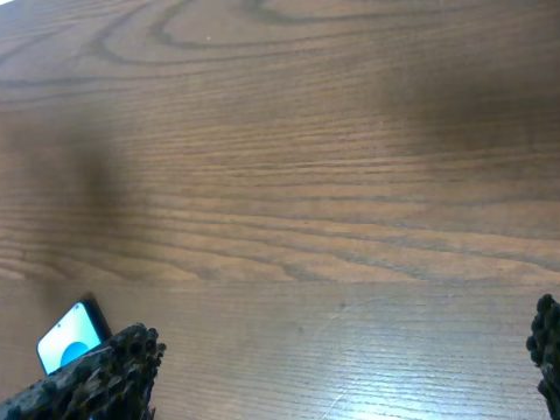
### How far does the phone sit to either side of the jaws?
Taken left-right from the claw, the phone is located 9.0 inches left.

### Quick check: fingertips to the phone, along the approach axis, how far?
The approach-axis offset between the TCP and the phone is 7.5 inches.

